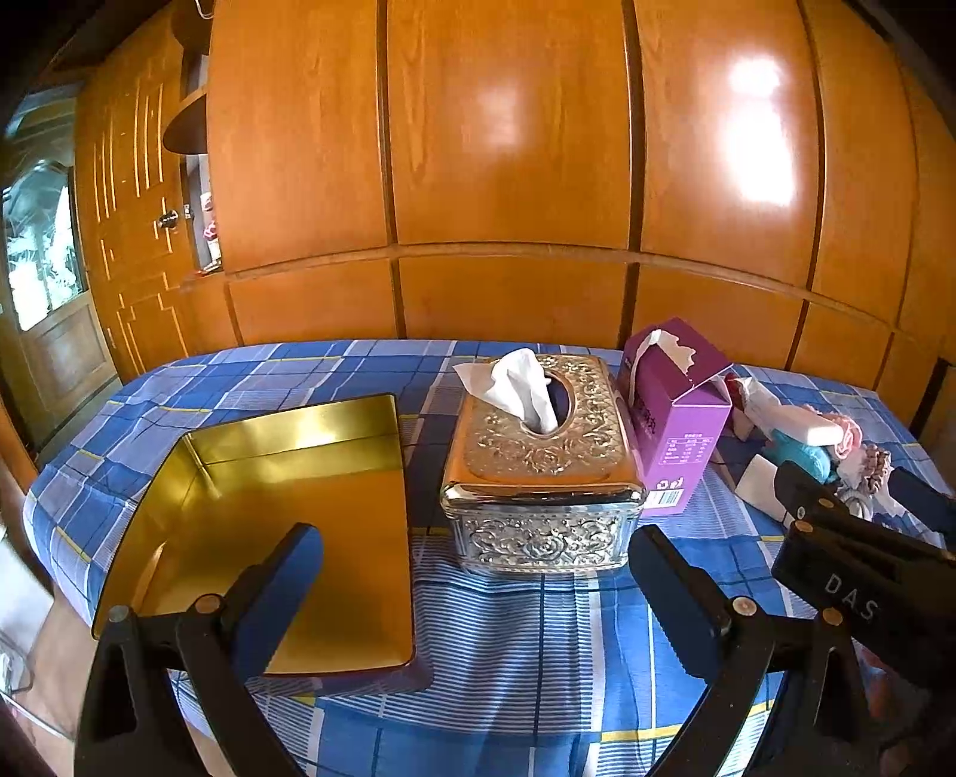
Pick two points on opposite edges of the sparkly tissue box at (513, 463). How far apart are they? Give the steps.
Physical size: about 10.9 cm
Edges: (447, 463), (635, 463)
Size in the image = 635 - 447 = 188 px
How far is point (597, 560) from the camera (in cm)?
21.3
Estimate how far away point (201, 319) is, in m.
0.645
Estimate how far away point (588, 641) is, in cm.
19.6
